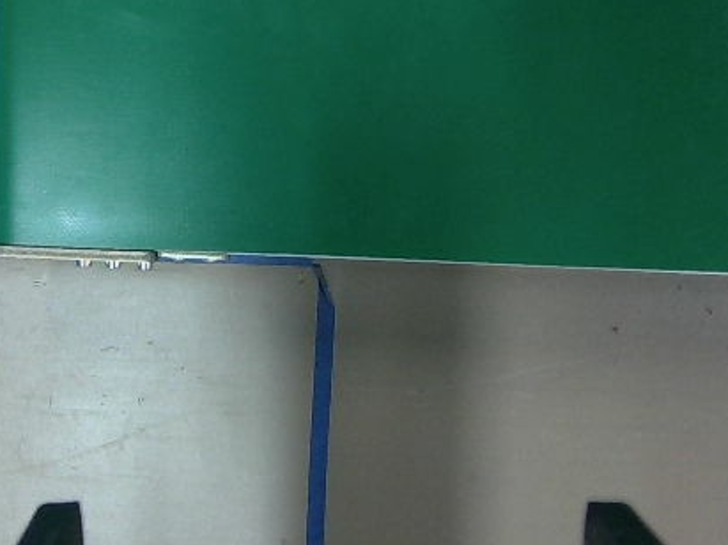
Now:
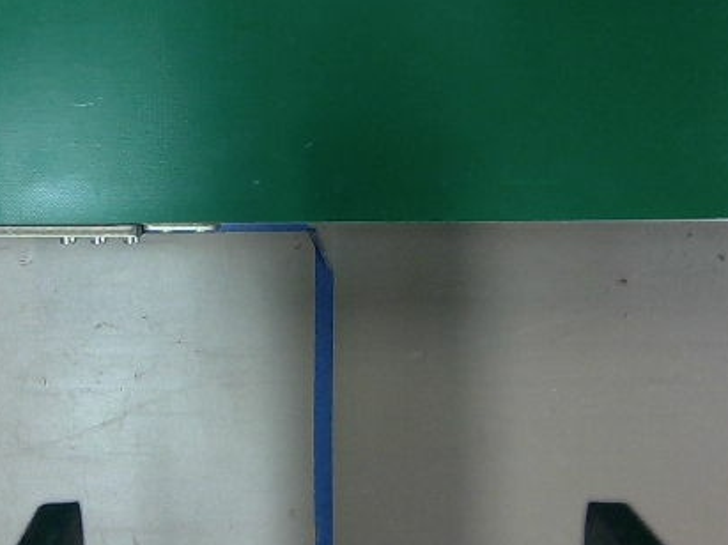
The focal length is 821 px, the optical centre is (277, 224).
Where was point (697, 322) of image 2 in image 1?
[684, 373]
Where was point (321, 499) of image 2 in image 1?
[313, 531]
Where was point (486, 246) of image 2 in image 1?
[483, 290]
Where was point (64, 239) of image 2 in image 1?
[80, 262]
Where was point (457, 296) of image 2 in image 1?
[454, 336]
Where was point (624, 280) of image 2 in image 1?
[615, 328]
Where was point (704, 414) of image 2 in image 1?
[689, 464]
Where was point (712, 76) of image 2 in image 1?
[703, 137]
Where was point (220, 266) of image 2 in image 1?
[226, 296]
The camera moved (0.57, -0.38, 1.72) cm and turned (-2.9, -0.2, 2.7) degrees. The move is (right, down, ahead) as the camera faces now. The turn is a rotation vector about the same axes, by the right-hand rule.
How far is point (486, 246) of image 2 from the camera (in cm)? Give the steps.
Same point in image 1: (483, 290)
Lens distortion: small
Corrected for the turn = (483, 290) rotated by (2.9, 0.2, -2.7) degrees = (487, 239)
Disparity in y = 239 - 246 = -7 px, too small to triangulate
Depth by eye ~ 43.8 cm
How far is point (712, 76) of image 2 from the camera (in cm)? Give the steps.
Same point in image 1: (703, 137)
Lens distortion: small
Corrected for the turn = (703, 137) rotated by (2.9, 0.2, -2.7) degrees = (704, 74)
Disparity in x = 704 - 712 = -8 px, too small to triangulate
Depth by eye ~ 35.7 cm
